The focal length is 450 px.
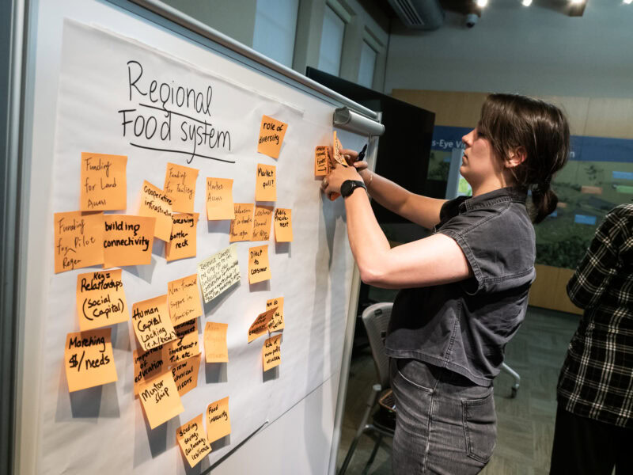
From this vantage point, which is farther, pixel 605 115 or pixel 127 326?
pixel 605 115

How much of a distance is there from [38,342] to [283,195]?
57cm

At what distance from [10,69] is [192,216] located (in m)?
0.34

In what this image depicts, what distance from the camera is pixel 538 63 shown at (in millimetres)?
5801

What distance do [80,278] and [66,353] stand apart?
0.34ft

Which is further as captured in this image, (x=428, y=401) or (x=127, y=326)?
(x=428, y=401)

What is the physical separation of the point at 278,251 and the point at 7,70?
635mm

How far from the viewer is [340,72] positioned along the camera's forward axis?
568cm

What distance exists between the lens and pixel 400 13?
18.1 feet

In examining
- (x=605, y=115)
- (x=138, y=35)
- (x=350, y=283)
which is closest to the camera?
(x=138, y=35)

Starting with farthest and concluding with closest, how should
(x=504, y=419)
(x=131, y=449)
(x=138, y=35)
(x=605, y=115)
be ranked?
(x=605, y=115) → (x=504, y=419) → (x=131, y=449) → (x=138, y=35)

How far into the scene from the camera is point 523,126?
101cm

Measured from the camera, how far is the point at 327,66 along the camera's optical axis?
17.6 ft

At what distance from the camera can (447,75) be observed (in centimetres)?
628

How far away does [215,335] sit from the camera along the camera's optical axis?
87 cm

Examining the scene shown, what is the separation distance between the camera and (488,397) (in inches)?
42.2

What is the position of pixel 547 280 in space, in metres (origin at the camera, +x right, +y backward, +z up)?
(2.88, -5.63, -0.54)

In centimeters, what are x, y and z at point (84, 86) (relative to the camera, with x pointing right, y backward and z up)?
(-29, -57, 19)

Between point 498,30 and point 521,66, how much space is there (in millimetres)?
571

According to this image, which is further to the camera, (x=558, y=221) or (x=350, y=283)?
(x=558, y=221)

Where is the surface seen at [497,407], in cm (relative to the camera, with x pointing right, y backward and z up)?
(119, -299, -112)

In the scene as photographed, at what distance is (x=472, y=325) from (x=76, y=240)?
0.80 metres

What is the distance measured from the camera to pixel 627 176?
538 cm
